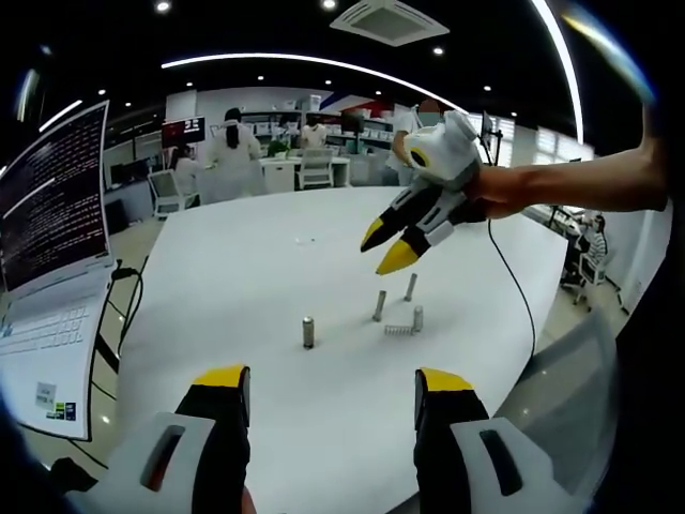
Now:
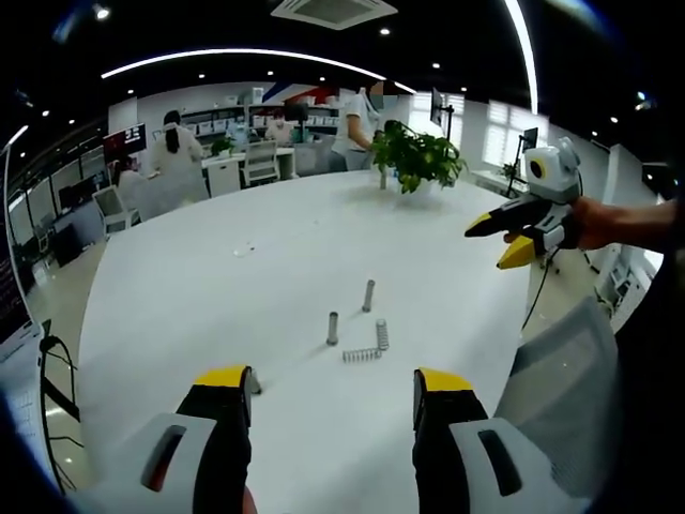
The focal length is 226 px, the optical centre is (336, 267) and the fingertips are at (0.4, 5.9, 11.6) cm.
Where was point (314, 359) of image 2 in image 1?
[359, 329]
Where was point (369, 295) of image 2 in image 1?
[411, 286]
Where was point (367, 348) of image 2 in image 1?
[407, 326]
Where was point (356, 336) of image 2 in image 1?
[397, 318]
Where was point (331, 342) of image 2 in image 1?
[376, 318]
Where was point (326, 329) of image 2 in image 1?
[375, 304]
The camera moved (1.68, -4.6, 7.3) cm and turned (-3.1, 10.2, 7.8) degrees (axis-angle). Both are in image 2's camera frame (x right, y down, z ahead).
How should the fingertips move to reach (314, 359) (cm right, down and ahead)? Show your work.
In image 1: (359, 329)
Lens distortion: too large to triangulate
Depth by eye ≈ 29.0 cm
Right of the camera ≈ -3.0 cm
Down from the camera ≈ 12.6 cm
Offset = (right, down, depth) - fingertips = (-3.0, 12.6, 29.0) - (0.4, 5.9, 11.6) = (-3.4, 6.7, 17.4) cm
Between the fingers? no
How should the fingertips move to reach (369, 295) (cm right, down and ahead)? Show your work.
In image 1: (411, 286)
Lens distortion: small
Corrected for the turn = (411, 286) rotated by (3.1, -10.2, -7.8) degrees = (369, 266)
Parallax in y = 266 - 295 = -29 px
Pixels from centre = 266 - 267 = -1 px
Depth = (focal length · move down - pixels from centre · move ahead) / parallax = (226 · (-4.6) - (-1) · 7.3) / (-29) = (-1039.6 - (-7.3)) / (-29) = -1032.3 / (-29) = 35.6 cm
Right of the camera = (x - centre x) · depth / focal length = (369 - 336) · 35.6 / 226 = 5.2 cm
Down from the camera = (y - centre y) · depth / focal length = (295 - 267) · 35.6 / 226 = 4.4 cm
Offset = (right, down, depth) - fingertips = (5.2, 4.4, 35.6) - (0.4, 5.9, 11.6) = (4.8, -1.5, 24.0) cm
Between the fingers? no
